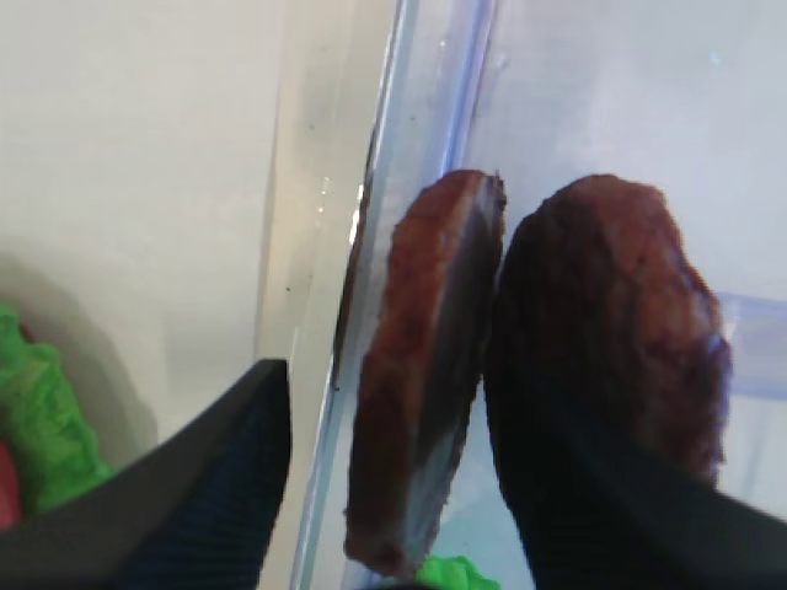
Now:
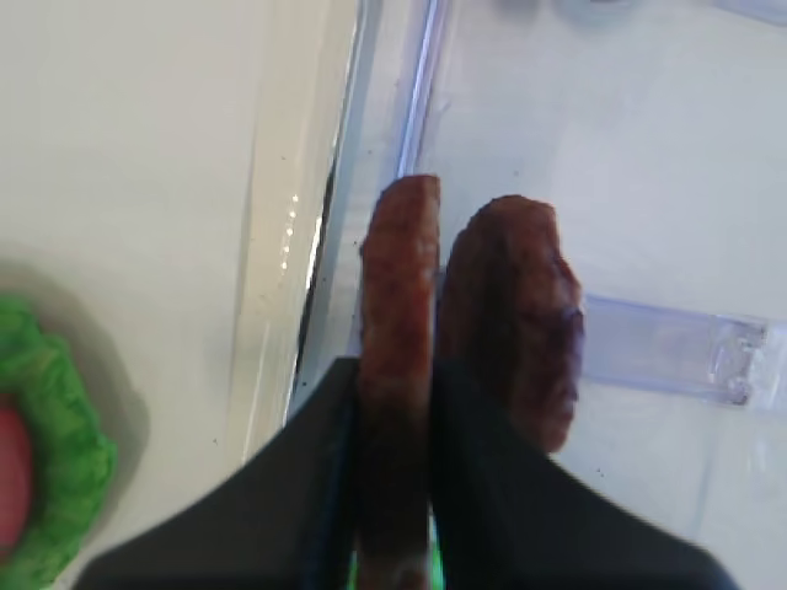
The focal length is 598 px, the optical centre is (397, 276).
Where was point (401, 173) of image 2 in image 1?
[450, 145]
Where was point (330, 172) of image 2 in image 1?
[369, 148]
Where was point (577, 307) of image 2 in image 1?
[721, 334]
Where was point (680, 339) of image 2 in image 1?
[766, 336]
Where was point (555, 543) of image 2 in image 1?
on the gripper
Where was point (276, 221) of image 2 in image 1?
[302, 201]
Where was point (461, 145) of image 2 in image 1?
[523, 109]
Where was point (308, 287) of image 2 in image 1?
[344, 280]
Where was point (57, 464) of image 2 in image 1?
[52, 493]
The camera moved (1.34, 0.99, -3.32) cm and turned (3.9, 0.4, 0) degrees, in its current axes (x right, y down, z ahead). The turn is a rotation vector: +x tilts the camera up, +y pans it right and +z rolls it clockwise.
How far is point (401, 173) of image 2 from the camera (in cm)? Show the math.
In image 1: (450, 145)
Lens distortion: small
Without the rotation = (450, 145) rotated by (-3.9, -0.4, 0) degrees = (445, 187)
Shift in x = 445 − 401 = 44 px
Pixels from centre = 445 − 397 = 48 px
Depth = (focal length × move right − pixels from centre × move ahead) ÷ shift = (598 × 1.34 − 48 × (-3.32)) ÷ 44 = (801.32 − (-159.36)) ÷ 44 = 960.68 ÷ 44 = 21.8 cm
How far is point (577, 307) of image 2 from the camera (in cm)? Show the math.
In image 1: (721, 334)
Lens distortion: small
Without the rotation = (721, 334) rotated by (-3.9, -0.4, 0) degrees = (718, 375)
Shift in x = 718 − 577 = 141 px
Pixels from centre = 718 − 397 = 321 px
Depth = (focal length × move right − pixels from centre × move ahead) ÷ shift = (598 × 1.34 − 321 × (-3.32)) ÷ 141 = (801.32 − (-1065.72)) ÷ 141 = 1867.04 ÷ 141 = 13.2 cm
